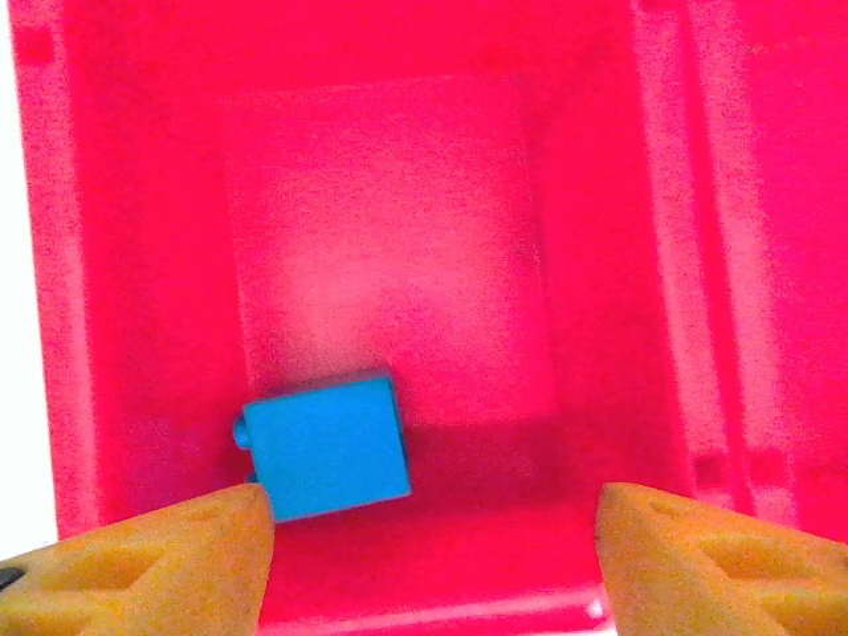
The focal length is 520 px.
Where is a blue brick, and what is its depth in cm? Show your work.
Location: (325, 444)
Endpoints: (254, 465), (403, 433)
Apparent span = √((403 - 254)² + (465 - 433)²) = 152 px
Real span ≈ 3.9 cm
Distance = focal length · real span / apparent span = 520 · 3.9 / 152 = 13.3 cm
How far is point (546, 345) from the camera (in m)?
0.166
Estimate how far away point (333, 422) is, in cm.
13.4
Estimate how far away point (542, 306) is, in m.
0.167
